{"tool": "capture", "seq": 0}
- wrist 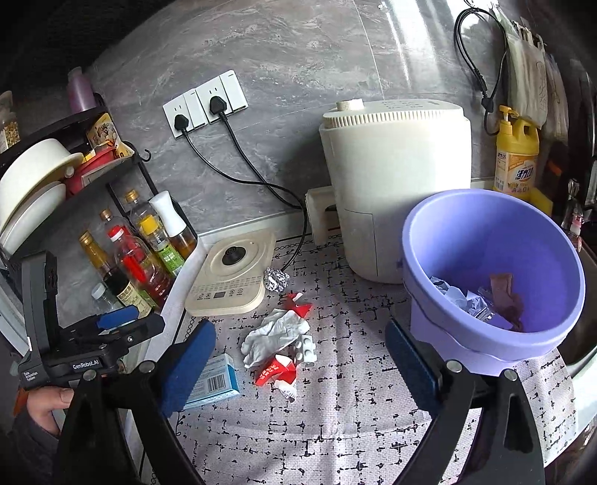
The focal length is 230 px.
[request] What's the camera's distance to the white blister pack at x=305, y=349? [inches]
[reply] 11.1 inches
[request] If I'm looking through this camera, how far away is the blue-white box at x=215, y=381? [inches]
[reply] 10.7 inches
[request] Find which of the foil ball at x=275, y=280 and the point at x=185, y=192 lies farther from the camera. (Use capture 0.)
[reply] the point at x=185, y=192
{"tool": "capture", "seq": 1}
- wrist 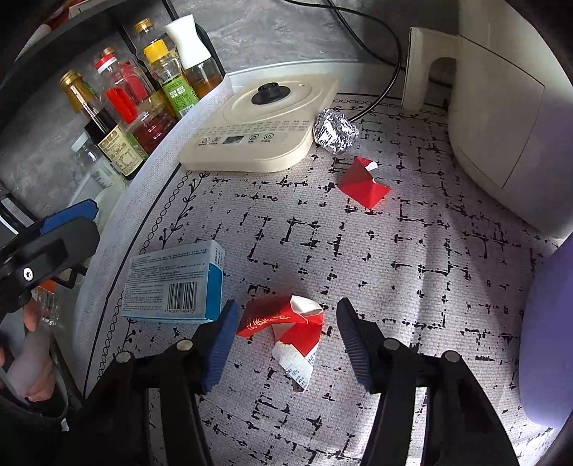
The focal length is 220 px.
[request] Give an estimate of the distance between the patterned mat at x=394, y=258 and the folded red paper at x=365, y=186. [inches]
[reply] 2.3 inches
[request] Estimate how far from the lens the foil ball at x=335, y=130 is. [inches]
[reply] 7.0 inches
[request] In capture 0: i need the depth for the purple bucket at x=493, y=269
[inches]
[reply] 8.8 inches
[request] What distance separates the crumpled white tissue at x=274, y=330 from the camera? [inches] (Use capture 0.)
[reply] 12.9 inches
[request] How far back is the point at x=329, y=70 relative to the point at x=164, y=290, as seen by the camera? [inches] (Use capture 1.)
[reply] 4.1 inches
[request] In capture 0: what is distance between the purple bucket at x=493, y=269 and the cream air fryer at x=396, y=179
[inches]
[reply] 7.2 inches
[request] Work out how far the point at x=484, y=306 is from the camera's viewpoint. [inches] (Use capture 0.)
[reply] 7.5 inches
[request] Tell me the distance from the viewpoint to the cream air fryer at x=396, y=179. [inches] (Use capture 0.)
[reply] 9.0 inches
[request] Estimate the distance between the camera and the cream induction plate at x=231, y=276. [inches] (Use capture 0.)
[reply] 17.1 inches
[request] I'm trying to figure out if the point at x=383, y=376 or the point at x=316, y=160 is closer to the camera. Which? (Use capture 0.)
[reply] the point at x=383, y=376
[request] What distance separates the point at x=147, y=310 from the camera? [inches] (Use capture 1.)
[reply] 6.0 inches
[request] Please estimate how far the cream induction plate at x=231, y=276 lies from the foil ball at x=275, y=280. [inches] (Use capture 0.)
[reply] 4.2 inches
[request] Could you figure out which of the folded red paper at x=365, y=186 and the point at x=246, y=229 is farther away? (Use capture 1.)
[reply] the point at x=246, y=229
